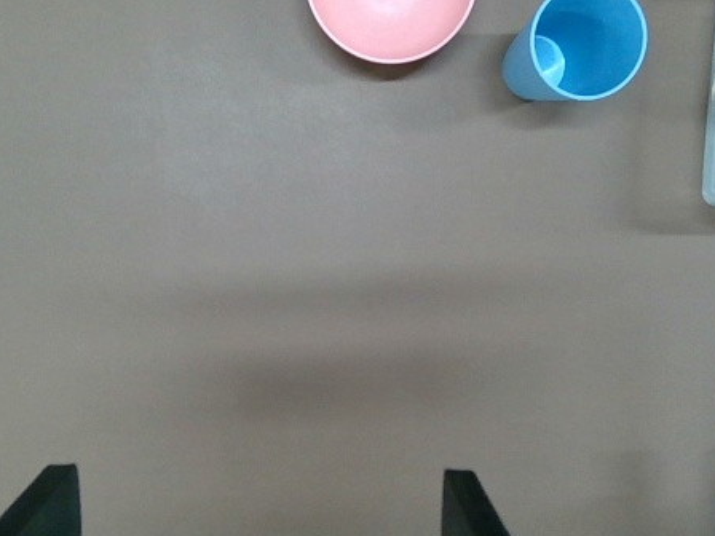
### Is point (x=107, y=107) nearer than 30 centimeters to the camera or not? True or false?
false

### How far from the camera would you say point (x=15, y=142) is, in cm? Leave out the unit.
51.5

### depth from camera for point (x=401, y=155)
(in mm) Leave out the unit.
546

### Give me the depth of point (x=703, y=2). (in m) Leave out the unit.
0.552

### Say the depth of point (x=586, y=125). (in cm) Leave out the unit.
55.8

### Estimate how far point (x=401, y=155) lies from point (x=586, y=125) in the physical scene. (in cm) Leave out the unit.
16.6

